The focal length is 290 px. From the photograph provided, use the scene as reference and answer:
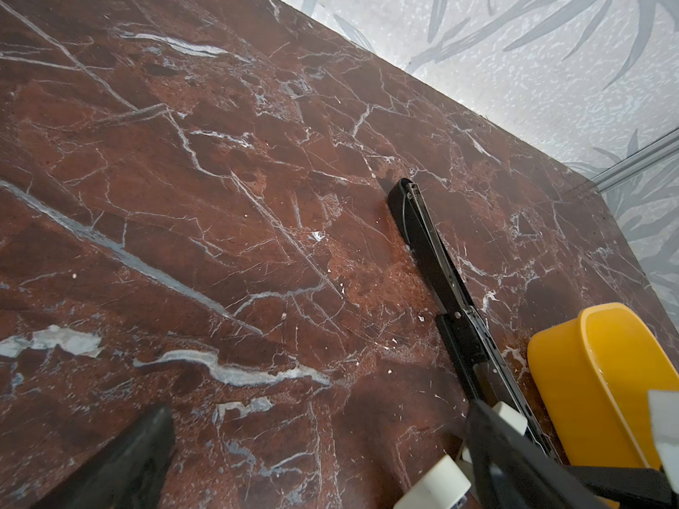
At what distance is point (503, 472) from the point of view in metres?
0.080

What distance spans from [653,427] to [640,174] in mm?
864

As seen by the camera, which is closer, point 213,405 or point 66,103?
point 213,405

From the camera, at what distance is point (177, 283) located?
19.2cm

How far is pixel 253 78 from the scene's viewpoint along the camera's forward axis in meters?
0.315

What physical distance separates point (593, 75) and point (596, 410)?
1.954 feet

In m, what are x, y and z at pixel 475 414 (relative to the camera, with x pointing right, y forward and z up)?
(0.040, 0.093, -0.045)

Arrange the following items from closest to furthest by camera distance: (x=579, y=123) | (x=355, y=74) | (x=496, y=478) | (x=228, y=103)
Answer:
(x=496, y=478) → (x=228, y=103) → (x=355, y=74) → (x=579, y=123)

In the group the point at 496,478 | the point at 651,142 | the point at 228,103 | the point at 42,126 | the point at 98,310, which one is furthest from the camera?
the point at 651,142

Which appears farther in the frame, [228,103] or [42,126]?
[228,103]

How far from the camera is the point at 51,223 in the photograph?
0.169 m

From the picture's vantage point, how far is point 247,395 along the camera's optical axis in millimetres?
186

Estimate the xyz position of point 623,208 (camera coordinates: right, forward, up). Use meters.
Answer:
(0.680, 0.762, 0.105)

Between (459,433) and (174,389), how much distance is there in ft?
0.737

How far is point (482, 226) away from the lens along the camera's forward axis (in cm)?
41.8

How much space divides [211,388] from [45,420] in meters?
0.078

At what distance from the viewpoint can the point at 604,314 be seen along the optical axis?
1.118 ft

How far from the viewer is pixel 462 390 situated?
27.7cm

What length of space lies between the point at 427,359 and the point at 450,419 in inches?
1.83

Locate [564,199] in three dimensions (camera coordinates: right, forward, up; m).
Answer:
(0.442, 0.616, 0.102)

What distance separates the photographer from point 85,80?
0.218 metres

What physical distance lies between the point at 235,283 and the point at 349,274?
0.102 metres

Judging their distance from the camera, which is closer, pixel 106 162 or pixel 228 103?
pixel 106 162
